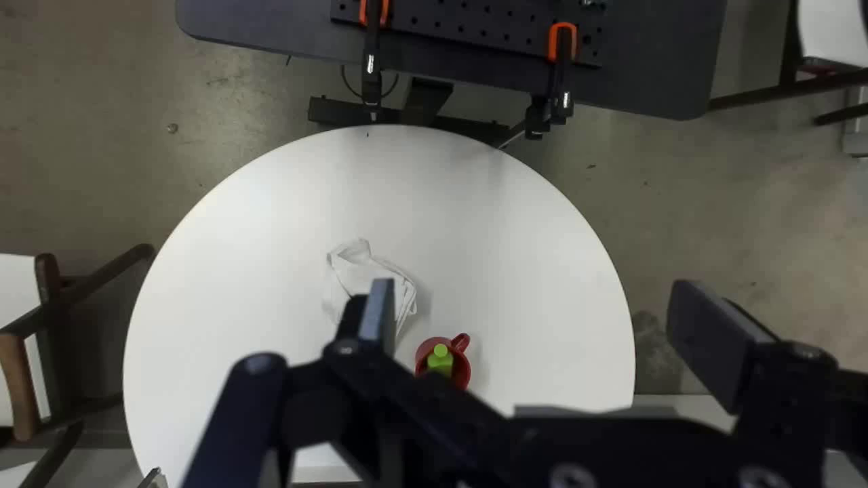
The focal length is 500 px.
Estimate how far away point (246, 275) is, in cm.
84.6
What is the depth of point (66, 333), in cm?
117.6
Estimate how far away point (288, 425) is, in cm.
10.1
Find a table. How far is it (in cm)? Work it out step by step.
Pixel: (515, 270)
Endpoints: (129, 329), (603, 246)
Apparent size = √((603 − 129)² + (329 − 246)²) = 481 px
Actual size ≈ 83.3 cm
Depth = focal length × actual size ÷ apparent size = 500 × 83.3 ÷ 481 = 86.6 cm
